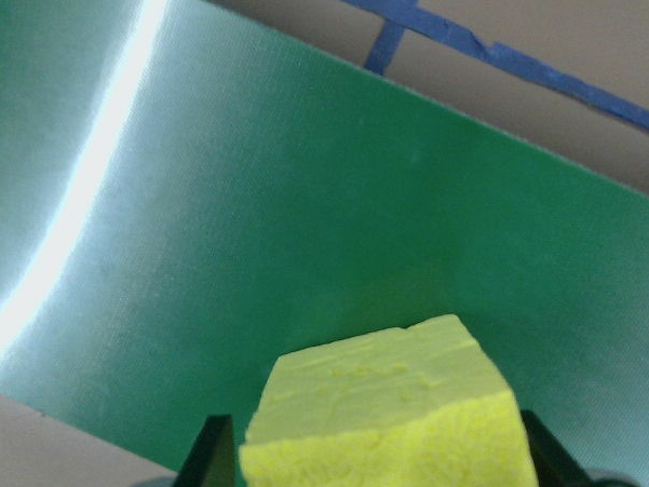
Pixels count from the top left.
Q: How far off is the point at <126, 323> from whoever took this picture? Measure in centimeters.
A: Roughly 16.8 centimeters.
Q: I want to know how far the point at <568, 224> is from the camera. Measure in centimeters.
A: 15.1 centimeters or so.
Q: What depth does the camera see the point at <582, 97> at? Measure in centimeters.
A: Roughly 21.2 centimeters from the viewpoint.
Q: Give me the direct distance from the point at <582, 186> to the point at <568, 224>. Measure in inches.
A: My estimate is 0.5 inches.
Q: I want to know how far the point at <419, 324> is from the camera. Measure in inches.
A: Somewhere near 6.3 inches.
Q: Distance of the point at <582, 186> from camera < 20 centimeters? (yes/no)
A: Yes
